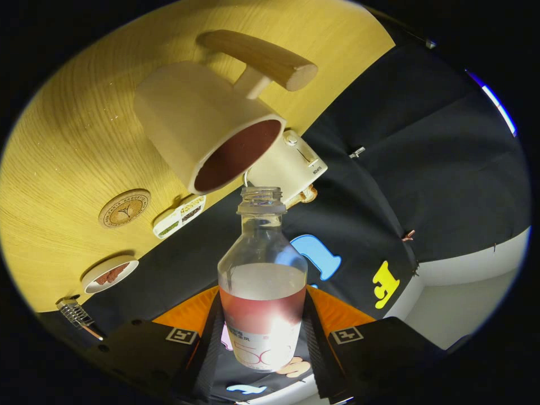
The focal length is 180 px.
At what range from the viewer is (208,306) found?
96 millimetres

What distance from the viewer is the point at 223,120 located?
7.9 centimetres

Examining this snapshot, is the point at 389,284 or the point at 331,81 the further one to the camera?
the point at 389,284

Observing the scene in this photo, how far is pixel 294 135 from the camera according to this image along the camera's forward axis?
0.462 meters

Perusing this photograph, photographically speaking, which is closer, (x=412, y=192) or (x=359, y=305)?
(x=359, y=305)

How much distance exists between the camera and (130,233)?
9.62 inches

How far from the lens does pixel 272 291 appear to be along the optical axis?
9.2 cm

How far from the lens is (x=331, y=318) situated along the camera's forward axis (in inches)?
3.24

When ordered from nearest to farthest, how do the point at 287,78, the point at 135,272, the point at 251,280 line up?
the point at 287,78
the point at 251,280
the point at 135,272

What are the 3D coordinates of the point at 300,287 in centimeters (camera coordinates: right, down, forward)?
(1.9, 5.9, 10.1)

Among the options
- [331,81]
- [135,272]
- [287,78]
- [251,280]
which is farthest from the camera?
[135,272]

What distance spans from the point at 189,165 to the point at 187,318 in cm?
9.9

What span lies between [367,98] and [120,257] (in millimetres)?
1209

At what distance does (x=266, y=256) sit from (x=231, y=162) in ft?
0.280

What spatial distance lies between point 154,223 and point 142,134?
0.218 metres

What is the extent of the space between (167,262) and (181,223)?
310 millimetres

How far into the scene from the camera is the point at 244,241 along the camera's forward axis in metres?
0.108

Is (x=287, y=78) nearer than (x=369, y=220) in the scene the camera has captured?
Yes

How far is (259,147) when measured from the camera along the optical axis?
0.471 ft

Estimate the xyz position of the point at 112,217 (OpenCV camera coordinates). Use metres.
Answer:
(-0.194, 0.019, 0.166)

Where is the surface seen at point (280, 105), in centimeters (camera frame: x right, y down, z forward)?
(2.1, -21.4, 30.8)

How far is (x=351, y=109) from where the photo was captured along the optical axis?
83.1 centimetres

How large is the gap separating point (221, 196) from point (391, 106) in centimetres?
98.1
